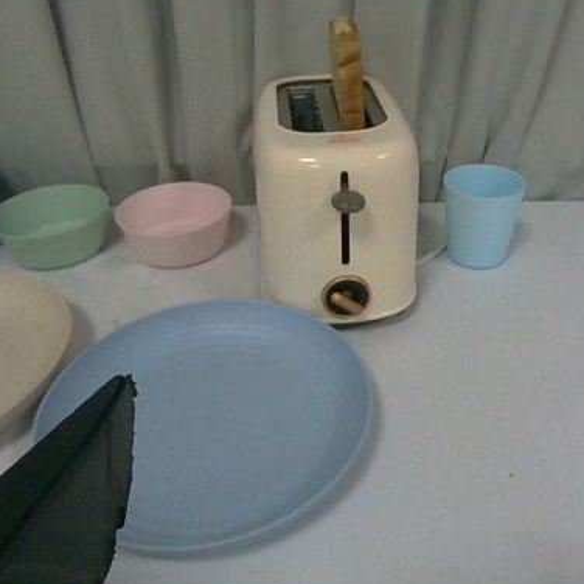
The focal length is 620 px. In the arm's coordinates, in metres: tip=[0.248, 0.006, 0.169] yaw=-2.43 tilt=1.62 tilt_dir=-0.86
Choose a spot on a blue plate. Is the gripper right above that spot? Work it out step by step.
Blue plate: at (253, 404)
Spot straight below the gripper: below the picture
Offset right in the picture ≈ -0.057 m
Offset up in the picture ≈ 0.260 m
Picture right, in the arm's axes = (cos(yaw), sin(yaw)) = (cos(-2.43), sin(-2.43)) = (-0.757, -0.653)
Picture up, in the arm's axes = (-sin(yaw), cos(yaw)) = (0.653, -0.757)
Move = offset right * picture right + offset up * picture up = -0.057 * (-0.757, -0.653) + 0.260 * (0.653, -0.757) = (0.213, -0.160) m
Goal = tip + move = (0.248, 0.006) + (0.213, -0.160) = (0.461, -0.154) m
Distance to move = sqrt(0.213^2 + (-0.160)^2) = 0.266 m
Lined up (within 0.02 m)? 0.266 >= 0.02, so no
